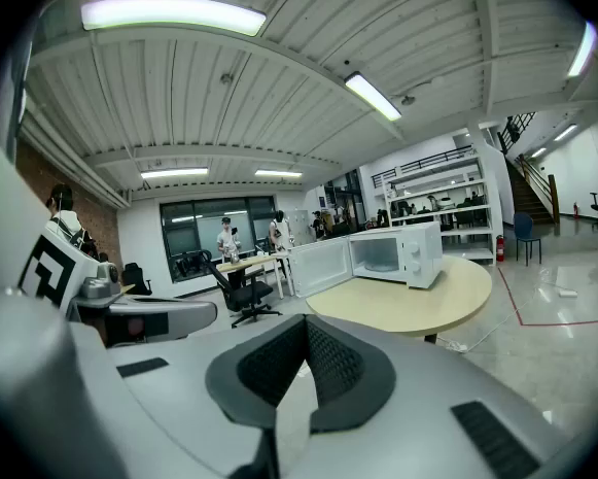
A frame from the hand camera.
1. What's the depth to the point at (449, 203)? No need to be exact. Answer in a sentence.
The camera is 7 feet from the point at (449, 203).
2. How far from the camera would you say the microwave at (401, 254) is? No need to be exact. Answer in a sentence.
It's 2 feet away.
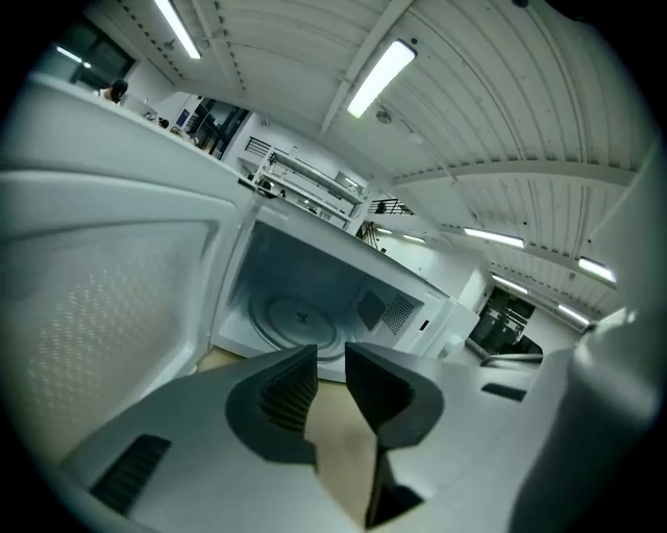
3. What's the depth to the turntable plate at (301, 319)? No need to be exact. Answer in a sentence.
The camera is 1 foot from the turntable plate at (301, 319).
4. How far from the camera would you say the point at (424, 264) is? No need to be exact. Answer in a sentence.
It's 17 feet away.
